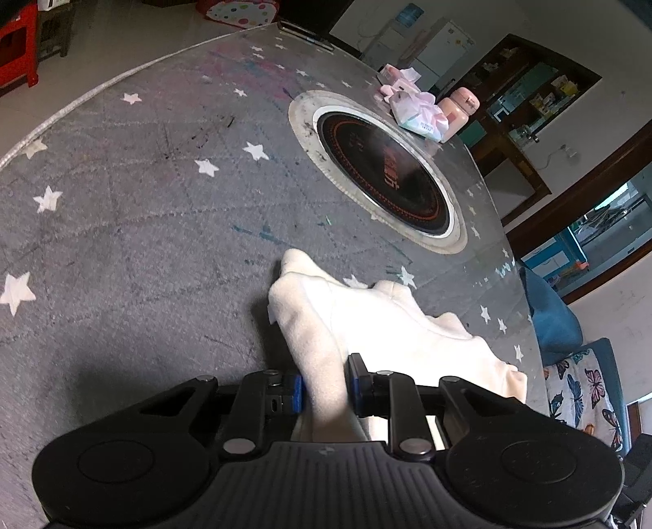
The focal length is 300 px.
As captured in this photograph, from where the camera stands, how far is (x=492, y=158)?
261.3cm

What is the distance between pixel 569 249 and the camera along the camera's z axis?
2.40m

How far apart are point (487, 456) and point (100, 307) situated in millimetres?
173

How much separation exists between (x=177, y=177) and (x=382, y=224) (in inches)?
7.93

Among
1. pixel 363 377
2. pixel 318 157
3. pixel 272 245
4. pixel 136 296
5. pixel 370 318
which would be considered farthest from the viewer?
pixel 318 157

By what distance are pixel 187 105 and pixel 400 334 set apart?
0.28 metres

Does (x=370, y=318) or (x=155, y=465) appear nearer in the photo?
(x=155, y=465)

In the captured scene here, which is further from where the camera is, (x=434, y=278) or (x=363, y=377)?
(x=434, y=278)

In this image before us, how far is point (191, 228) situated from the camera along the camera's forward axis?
0.591 ft

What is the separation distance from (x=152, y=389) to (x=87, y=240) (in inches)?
3.77

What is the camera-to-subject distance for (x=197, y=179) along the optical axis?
0.662 ft

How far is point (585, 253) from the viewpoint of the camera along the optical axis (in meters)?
2.75

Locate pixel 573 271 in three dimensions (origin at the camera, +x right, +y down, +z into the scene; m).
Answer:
(2.877, -0.172, 2.670)

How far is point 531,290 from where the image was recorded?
106.7cm

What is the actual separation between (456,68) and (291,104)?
467.8 cm

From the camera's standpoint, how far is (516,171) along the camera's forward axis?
2.31 m

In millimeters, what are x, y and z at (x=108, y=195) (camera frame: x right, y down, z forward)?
(-144, -59, 154)

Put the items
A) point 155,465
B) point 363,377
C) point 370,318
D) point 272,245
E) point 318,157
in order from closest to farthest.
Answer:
point 155,465 < point 363,377 < point 370,318 < point 272,245 < point 318,157

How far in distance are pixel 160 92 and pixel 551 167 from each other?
2851 mm

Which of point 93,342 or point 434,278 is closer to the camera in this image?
point 93,342

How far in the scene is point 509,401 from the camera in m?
0.07

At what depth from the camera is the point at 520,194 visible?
2209 mm

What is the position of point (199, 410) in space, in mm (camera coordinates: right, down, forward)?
(-35, 34, 73)
